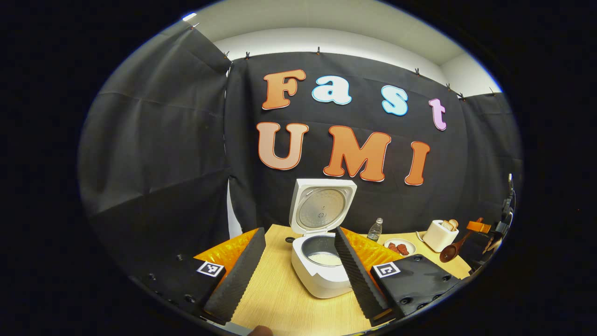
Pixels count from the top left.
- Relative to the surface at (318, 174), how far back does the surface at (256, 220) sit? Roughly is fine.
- Approximately 226 millimetres
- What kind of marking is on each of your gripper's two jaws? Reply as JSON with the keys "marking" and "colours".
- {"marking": "square fiducial-style tag", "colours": ["black", "white"]}
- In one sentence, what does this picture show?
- It shows a fisheye view of a gripper's two jaws in front of an open white rice cooker on a wooden table, with a black curtain behind it bearing the words 'Fast UMI'.
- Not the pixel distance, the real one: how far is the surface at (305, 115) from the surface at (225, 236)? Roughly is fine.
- Approximately 1082 millimetres
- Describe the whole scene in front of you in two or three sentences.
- A white rice cooker with its lid open stands on a light wooden table, between the two jaws of my gripper. To its right are a small bottle, a plate with reddish-brown items and a white toaster. Black fabric hangs behind the table, with colourful letters on it spelling 'Fast UMI'.
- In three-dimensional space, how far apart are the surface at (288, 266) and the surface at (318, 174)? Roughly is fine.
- Approximately 548 millimetres
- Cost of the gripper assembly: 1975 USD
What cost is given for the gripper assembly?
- 1975 USD
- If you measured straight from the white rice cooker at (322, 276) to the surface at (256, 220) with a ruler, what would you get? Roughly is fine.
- Approximately 878 millimetres
